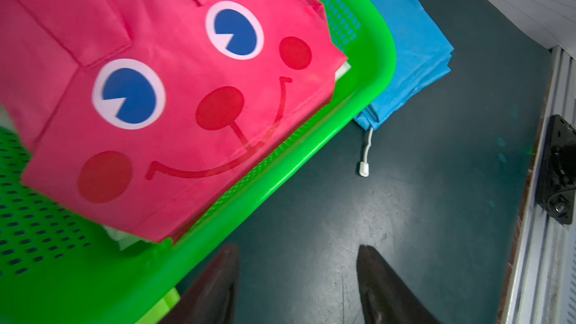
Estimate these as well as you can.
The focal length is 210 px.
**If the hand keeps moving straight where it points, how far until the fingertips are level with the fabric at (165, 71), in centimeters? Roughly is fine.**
About 10 cm, forward only.

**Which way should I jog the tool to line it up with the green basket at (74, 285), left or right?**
Left!

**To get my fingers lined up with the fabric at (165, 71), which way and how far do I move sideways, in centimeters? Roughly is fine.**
I'd say 10 cm to the left.

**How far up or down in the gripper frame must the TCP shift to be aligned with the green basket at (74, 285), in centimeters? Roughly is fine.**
Move 5 cm down.

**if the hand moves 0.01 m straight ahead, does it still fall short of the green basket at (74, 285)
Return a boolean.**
true

